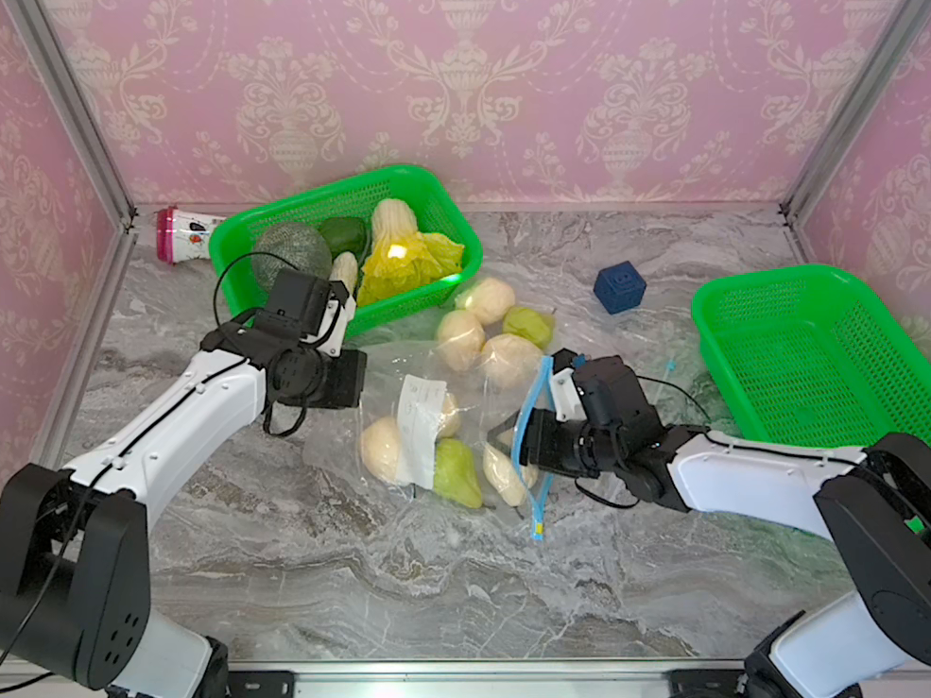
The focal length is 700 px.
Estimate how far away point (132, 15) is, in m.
0.984
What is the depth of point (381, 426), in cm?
89.3
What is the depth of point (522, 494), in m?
0.856
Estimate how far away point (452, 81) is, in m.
1.056
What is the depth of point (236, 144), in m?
1.154
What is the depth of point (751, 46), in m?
1.014
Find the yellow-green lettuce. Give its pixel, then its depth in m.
(396, 265), 1.015 m
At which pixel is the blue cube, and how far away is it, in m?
(620, 287), 1.057 m
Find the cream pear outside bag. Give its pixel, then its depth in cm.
(490, 298), 103.3 cm
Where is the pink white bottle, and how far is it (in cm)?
(181, 235), 109.4 cm
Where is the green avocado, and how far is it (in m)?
(341, 233), 1.116 m
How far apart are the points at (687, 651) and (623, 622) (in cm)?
7.3
